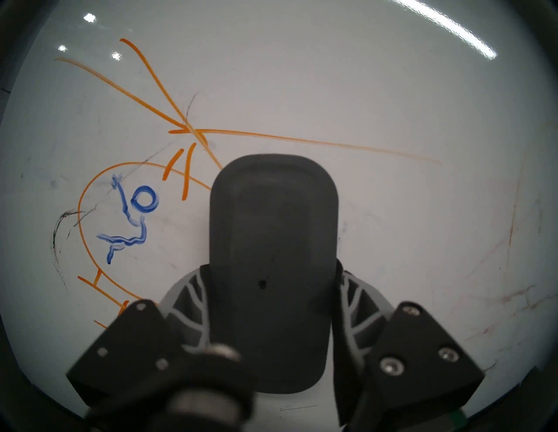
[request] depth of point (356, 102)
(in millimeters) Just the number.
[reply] 107
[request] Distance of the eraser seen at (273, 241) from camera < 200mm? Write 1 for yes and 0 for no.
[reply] 1
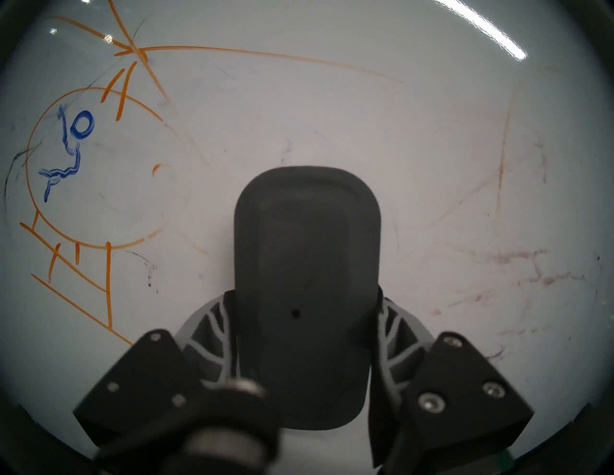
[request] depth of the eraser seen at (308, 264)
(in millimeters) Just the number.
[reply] 91
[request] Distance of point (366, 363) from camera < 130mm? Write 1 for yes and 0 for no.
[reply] 1
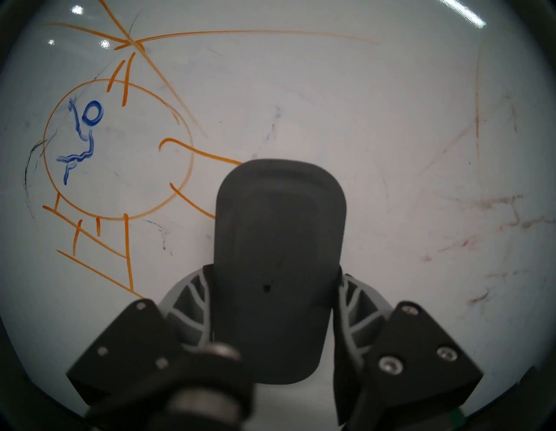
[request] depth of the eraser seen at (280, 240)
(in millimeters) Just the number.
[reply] 93
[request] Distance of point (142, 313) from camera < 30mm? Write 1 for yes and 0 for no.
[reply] 0
